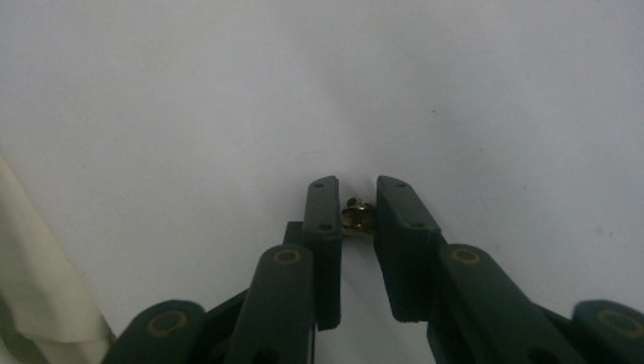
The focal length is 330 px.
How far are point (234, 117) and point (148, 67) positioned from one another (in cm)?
3.4

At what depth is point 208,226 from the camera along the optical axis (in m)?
0.112

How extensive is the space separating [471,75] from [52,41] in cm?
14.2

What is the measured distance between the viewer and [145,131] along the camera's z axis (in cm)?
11.1

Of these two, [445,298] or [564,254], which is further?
[564,254]

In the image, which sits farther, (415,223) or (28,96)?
(28,96)

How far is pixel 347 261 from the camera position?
0.095 metres

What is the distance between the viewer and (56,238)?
0.111 metres

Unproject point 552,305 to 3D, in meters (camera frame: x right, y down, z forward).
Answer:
(0.081, 0.043, 0.115)

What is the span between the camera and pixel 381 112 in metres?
0.112

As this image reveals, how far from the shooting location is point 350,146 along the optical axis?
0.112 m

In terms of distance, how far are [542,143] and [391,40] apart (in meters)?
0.063

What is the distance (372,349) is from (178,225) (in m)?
0.079

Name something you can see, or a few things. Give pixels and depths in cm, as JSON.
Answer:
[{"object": "table", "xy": [190, 91], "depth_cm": 11.1}]

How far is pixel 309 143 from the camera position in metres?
0.112

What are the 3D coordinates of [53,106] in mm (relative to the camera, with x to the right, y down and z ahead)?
(-90, -25, 110)

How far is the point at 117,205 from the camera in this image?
0.111m
